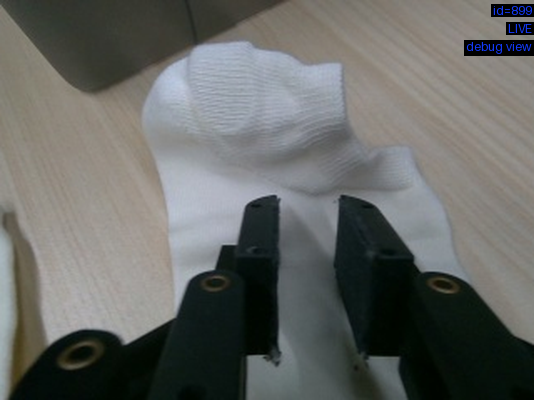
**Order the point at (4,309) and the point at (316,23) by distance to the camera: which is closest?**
point at (4,309)

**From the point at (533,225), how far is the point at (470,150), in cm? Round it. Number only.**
3

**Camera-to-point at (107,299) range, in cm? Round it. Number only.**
11

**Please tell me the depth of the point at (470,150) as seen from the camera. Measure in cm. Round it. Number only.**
13

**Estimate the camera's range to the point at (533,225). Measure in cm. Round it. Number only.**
11

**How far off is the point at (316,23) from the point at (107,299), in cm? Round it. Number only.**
14

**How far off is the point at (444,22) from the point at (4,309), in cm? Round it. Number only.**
20

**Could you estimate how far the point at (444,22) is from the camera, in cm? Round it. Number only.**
16

